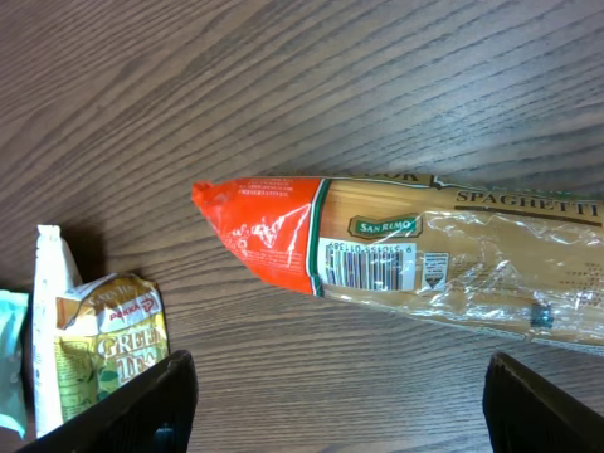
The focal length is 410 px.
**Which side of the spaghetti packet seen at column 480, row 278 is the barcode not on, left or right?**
Right.

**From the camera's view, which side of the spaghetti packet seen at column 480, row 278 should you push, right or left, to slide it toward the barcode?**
Right.

